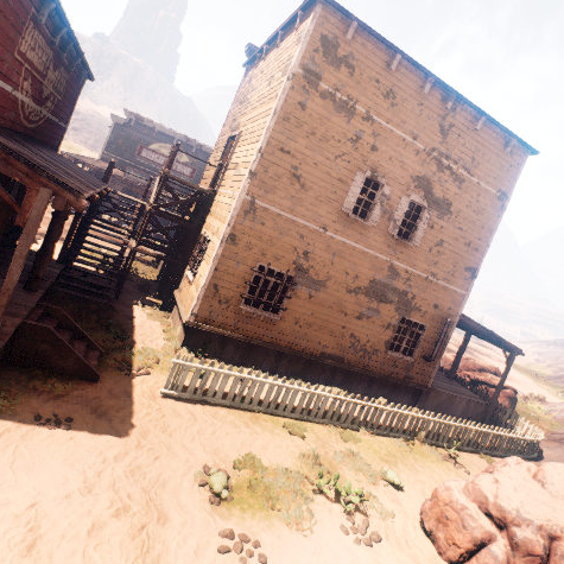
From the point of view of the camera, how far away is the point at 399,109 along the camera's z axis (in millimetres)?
11958

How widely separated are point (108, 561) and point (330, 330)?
30.6 feet

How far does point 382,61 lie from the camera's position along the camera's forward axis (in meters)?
11.3

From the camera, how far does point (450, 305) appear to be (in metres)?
15.0

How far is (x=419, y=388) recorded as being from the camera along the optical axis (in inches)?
615

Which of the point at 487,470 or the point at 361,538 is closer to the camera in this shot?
the point at 361,538

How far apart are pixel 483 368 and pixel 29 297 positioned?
2175 cm

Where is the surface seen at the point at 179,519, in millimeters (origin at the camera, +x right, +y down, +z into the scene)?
(-1464, 3365, 5861)

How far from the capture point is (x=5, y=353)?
746 cm

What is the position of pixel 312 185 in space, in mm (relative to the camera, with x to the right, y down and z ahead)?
(974, -3056, 11613)

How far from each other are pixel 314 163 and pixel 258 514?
8979 millimetres

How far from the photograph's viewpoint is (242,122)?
13938 millimetres

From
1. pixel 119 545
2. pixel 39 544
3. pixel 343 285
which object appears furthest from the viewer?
pixel 343 285

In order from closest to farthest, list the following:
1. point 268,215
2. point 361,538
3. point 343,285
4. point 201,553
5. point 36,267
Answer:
point 201,553 < point 361,538 < point 36,267 < point 268,215 < point 343,285

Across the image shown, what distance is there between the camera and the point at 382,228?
12933 millimetres

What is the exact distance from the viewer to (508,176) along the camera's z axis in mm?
14344

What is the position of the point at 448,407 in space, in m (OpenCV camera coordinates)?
(6.88, 5.08, 16.31)

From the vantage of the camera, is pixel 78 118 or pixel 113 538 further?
pixel 78 118

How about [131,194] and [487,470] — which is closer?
[487,470]

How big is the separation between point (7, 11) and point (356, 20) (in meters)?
8.74

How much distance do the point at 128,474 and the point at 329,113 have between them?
33.7 feet

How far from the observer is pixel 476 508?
7586 millimetres

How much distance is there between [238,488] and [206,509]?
0.86 m
